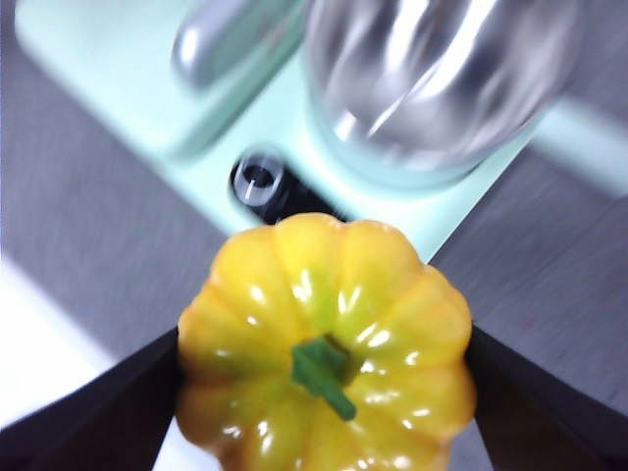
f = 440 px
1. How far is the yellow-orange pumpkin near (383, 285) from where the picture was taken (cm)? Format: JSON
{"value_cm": 9.8}
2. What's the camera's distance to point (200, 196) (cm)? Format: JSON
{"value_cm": 33.5}
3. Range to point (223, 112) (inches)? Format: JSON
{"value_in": 12.7}
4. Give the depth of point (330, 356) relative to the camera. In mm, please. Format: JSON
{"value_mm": 91}
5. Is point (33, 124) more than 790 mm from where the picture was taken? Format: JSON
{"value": false}
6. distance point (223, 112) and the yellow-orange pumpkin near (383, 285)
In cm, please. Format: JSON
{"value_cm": 25.9}
